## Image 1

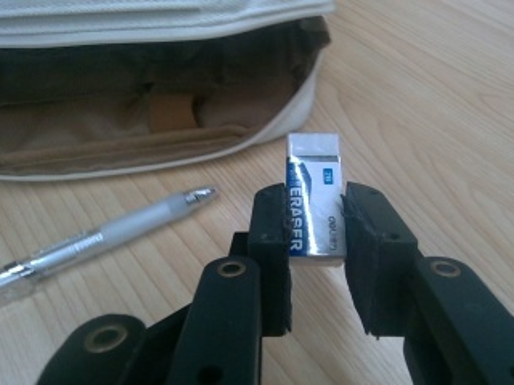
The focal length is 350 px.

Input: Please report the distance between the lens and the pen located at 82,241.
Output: 15.8 cm
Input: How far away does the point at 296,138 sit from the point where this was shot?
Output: 9.5 cm
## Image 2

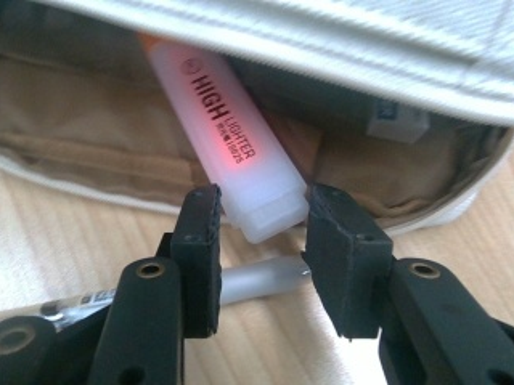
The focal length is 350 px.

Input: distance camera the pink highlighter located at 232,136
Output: 9.9 cm
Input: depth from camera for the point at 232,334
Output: 11.3 cm
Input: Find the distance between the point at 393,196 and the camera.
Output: 13.0 cm
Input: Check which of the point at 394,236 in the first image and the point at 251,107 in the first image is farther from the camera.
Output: the point at 251,107 in the first image
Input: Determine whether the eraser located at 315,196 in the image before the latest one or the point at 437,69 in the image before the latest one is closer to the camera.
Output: the eraser located at 315,196 in the image before the latest one
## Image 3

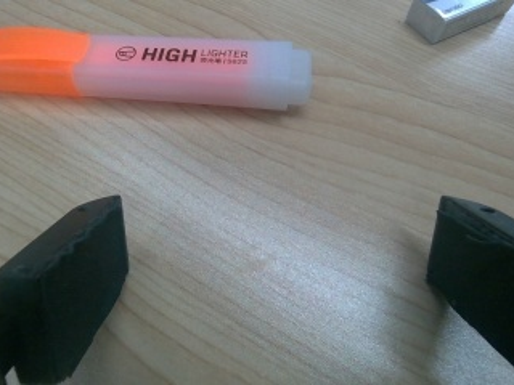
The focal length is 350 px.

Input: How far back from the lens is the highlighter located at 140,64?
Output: 11.7 cm
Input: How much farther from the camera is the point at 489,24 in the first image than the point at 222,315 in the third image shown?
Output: 10.4 cm
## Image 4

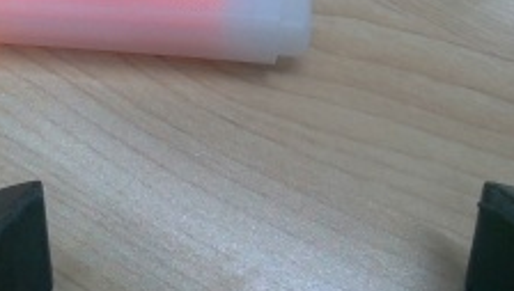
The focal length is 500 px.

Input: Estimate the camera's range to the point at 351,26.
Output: 13.9 cm
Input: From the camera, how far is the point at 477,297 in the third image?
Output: 7.4 cm
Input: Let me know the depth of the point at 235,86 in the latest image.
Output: 12.5 cm
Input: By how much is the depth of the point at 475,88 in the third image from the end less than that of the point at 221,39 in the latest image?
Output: 4.9 cm
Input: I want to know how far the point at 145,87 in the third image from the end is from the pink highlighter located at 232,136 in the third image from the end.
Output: 6.0 cm
